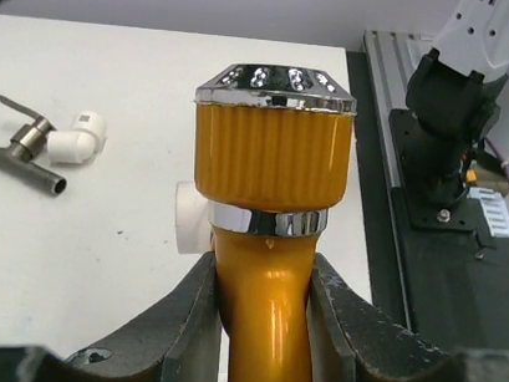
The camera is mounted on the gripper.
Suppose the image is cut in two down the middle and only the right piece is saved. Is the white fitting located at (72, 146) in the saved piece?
no

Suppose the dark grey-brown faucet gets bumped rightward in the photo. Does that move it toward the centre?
yes

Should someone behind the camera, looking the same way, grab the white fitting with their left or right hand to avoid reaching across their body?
left

